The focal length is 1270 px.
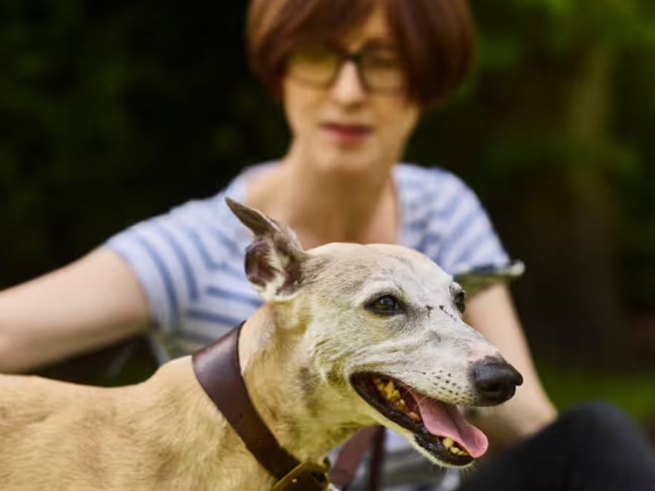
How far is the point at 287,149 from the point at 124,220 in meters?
1.08

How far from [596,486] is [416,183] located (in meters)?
1.01

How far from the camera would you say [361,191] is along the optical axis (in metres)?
3.18

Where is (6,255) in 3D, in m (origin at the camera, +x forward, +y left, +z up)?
(7.60, 1.92, -0.06)

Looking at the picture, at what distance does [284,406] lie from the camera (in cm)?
212

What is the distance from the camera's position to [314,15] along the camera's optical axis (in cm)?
304

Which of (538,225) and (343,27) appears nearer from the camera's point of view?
(343,27)

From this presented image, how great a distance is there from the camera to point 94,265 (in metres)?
2.89

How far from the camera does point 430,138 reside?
8.50 metres

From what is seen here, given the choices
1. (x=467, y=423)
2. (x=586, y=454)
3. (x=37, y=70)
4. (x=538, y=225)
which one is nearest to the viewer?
(x=467, y=423)

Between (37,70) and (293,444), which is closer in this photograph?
(293,444)

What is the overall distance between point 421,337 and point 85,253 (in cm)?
582

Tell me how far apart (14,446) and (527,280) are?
23.3 feet

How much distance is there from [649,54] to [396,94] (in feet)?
23.3

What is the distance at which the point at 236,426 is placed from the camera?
212 cm

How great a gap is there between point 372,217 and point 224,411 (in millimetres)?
1259

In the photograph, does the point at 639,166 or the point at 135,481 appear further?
the point at 639,166

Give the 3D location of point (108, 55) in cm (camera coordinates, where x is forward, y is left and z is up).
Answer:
(747, 129, 112)

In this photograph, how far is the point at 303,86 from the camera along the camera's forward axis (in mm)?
3111

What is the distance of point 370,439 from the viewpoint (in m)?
2.80

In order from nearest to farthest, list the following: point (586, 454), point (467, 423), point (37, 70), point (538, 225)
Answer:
point (467, 423) → point (586, 454) → point (37, 70) → point (538, 225)

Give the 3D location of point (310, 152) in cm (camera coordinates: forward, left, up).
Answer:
(312, 4, 23)

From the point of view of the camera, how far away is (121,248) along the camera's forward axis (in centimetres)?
295
